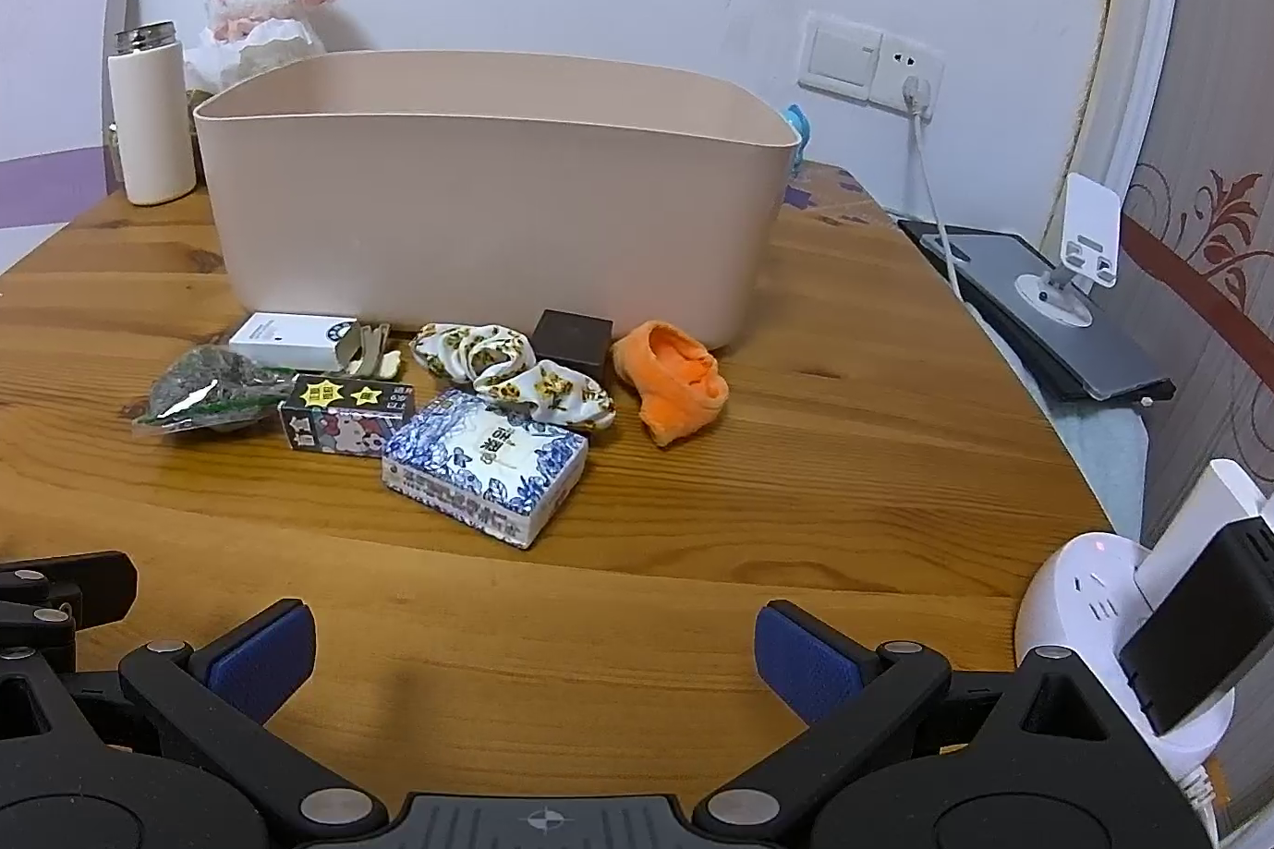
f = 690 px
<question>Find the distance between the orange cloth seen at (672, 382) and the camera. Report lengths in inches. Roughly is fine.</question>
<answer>roughly 11 in</answer>
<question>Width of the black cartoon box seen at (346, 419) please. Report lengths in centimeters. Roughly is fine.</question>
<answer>roughly 3 cm</answer>
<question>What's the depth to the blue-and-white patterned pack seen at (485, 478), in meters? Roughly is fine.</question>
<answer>roughly 0.24 m</answer>
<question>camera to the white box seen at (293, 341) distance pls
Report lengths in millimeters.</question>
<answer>roughly 306 mm</answer>
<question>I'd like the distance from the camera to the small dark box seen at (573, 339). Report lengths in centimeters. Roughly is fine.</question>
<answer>roughly 30 cm</answer>
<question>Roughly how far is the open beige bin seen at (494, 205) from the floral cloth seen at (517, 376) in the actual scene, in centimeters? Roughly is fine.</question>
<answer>roughly 8 cm</answer>
